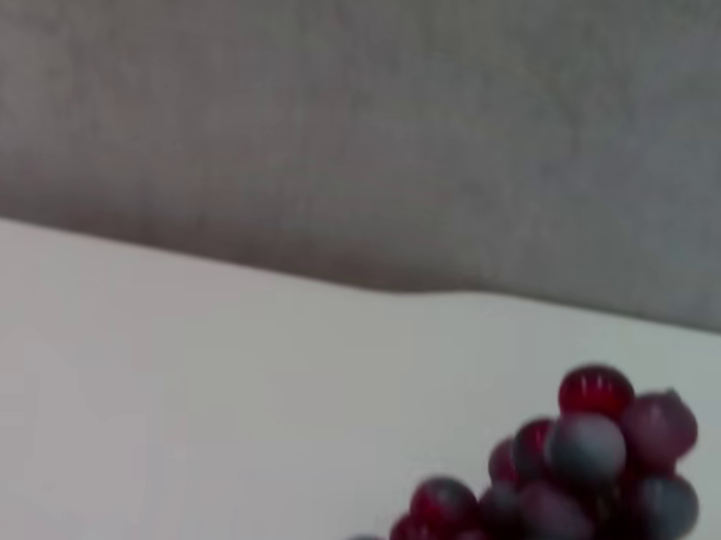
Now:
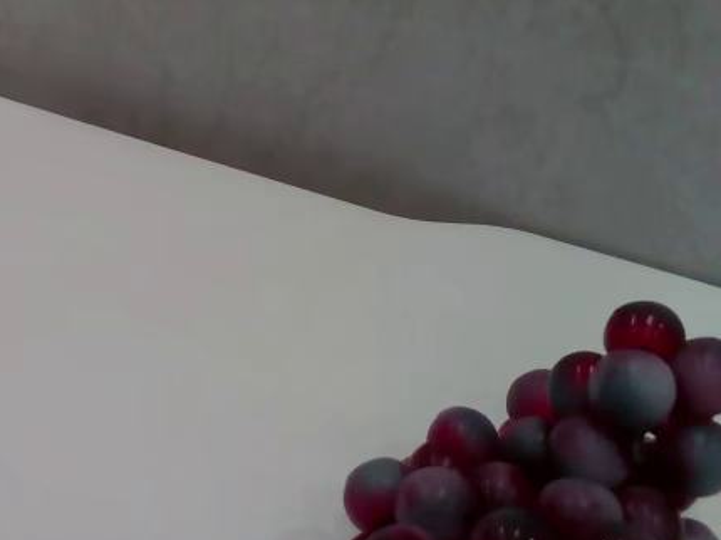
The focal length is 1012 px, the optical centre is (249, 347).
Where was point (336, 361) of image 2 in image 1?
[330, 439]
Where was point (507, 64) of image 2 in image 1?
[465, 142]
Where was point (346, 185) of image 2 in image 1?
[327, 267]
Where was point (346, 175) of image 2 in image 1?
[326, 258]
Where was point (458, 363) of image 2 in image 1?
[448, 429]
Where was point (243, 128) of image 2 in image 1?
[224, 223]
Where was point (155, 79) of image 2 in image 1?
[136, 186]
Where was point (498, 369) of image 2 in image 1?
[488, 432]
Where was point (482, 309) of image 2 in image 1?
[467, 375]
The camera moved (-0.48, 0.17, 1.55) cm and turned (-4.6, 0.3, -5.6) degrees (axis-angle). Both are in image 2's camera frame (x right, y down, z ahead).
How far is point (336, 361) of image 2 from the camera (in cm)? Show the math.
Same point in image 1: (330, 439)
Lens distortion: small
With the camera's turn undone = (330, 439) rotated by (4.6, -0.3, 5.6) degrees = (319, 365)
Disparity in x = 319 - 336 = -17 px
Pixels from centre = 319 - 249 = 70 px
Depth = (focal length × move right - pixels from centre × move ahead) / disparity = (1012 × (-0.48) - 70 × 1.55) / (-17) = (-485.76 - 108.5) / (-17) = -594.26 / (-17) = 35.0 cm
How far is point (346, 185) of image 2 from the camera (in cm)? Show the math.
Same point in image 1: (327, 267)
Lens distortion: small
With the camera's turn undone = (327, 267) rotated by (4.6, -0.3, 5.6) degrees = (334, 193)
Disparity in x = 334 - 346 = -12 px
Pixels from centre = 334 - 249 = 85 px
Depth = (focal length × move right - pixels from centre × move ahead) / disparity = (1012 × (-0.48) - 85 × 1.55) / (-12) = (-485.76 - 131.75) / (-12) = -617.51 / (-12) = 51.5 cm
